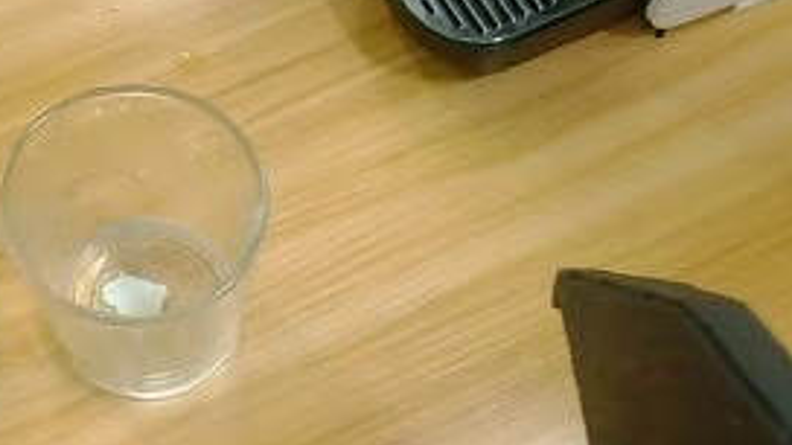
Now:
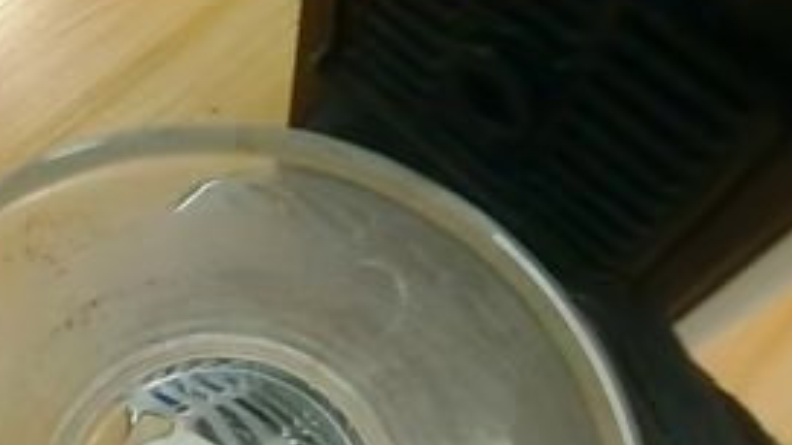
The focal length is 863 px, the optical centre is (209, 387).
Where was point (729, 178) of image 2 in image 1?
out of view
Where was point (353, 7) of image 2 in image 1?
out of view
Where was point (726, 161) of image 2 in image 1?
out of view
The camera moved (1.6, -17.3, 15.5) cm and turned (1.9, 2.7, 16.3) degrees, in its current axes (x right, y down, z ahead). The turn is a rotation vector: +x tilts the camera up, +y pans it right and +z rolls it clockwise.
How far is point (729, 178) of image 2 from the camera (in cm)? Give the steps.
In image 1: out of view, so can't triangulate
Depth ≈ 11.4 cm
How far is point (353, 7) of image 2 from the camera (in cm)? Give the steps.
In image 1: out of view, so can't triangulate
Depth ≈ 14.9 cm
